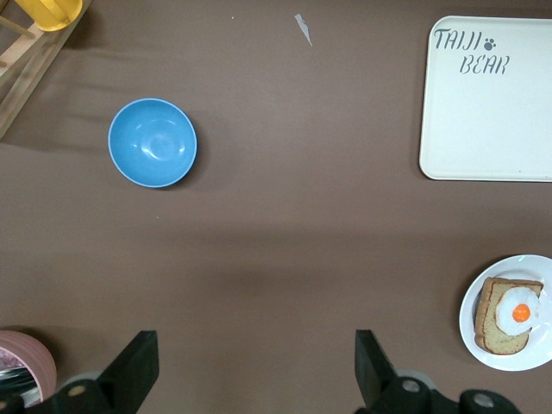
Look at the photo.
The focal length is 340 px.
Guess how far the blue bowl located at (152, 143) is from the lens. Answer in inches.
It's 21 in away.

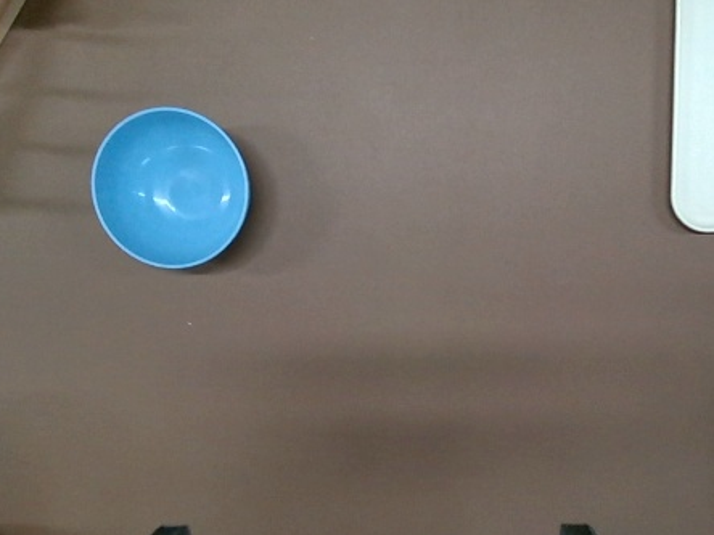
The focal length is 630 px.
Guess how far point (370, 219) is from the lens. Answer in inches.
It's 23 in away.

